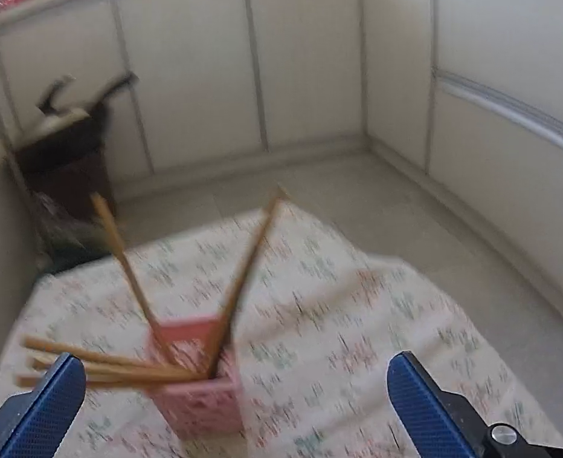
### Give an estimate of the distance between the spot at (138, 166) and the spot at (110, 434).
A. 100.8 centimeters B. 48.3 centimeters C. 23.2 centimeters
A. 100.8 centimeters

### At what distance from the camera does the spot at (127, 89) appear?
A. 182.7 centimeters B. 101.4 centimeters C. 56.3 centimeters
B. 101.4 centimeters

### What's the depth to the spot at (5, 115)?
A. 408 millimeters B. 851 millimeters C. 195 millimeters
B. 851 millimeters

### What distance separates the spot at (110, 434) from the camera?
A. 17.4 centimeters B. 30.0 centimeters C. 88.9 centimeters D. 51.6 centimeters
B. 30.0 centimeters

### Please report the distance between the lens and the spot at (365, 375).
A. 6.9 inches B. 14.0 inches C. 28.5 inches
B. 14.0 inches

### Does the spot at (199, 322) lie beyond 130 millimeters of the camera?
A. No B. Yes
B. Yes

